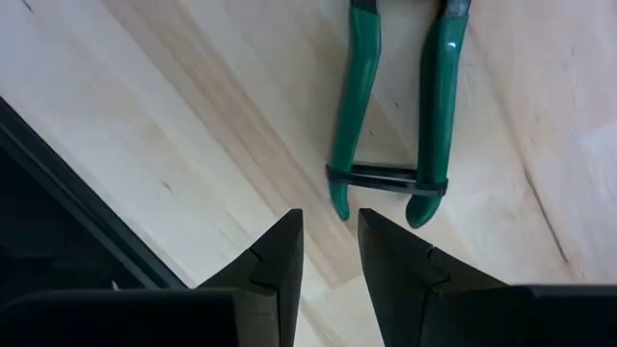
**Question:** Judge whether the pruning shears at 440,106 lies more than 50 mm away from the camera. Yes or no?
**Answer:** Yes.

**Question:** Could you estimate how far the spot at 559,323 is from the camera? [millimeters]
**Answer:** 36

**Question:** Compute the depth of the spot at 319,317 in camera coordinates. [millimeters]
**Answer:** 182

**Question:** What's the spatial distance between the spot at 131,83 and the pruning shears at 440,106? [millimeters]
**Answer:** 131

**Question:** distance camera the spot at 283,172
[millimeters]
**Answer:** 149

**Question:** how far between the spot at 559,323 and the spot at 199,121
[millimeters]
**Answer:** 138

